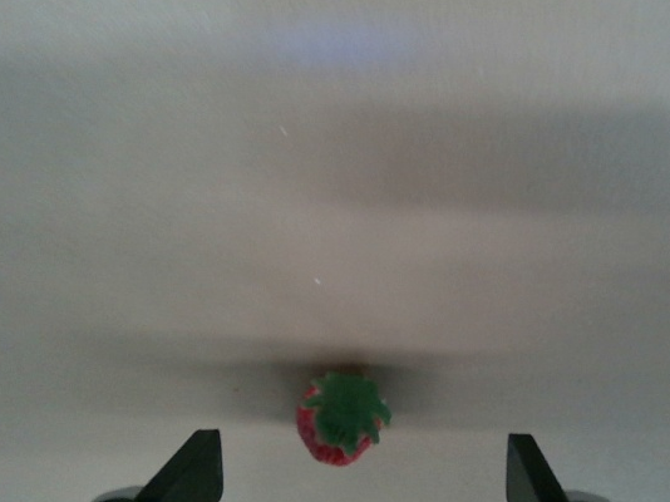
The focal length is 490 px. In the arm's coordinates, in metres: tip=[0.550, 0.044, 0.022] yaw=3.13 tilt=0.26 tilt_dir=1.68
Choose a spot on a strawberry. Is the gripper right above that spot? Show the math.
Strawberry: pixel (343, 413)
Spot straight below the gripper: (369, 428)
Gap right in the picture ≈ -0.009 m
Gap up in the picture ≈ 0.005 m
Picture right, in the arm's axes = (cos(yaw), sin(yaw)) = (cos(3.13), sin(3.13)) = (-1.000, 0.012)
Picture up, in the arm's axes = (-sin(yaw), cos(yaw)) = (-0.012, -1.000)
Move = gap right × picture right + gap up × picture up = -0.009 × (-1.000, 0.012) + 0.005 × (-0.012, -1.000) = (0.009, -0.005) m
New position = tip + move = (0.550, 0.044) + (0.009, -0.005) = (0.559, 0.039) m
Length of the move = √(0.009² + (-0.005)²) = 0.010 m
Lined up (within 0.02 m)? 0.010 < 0.02, so yes
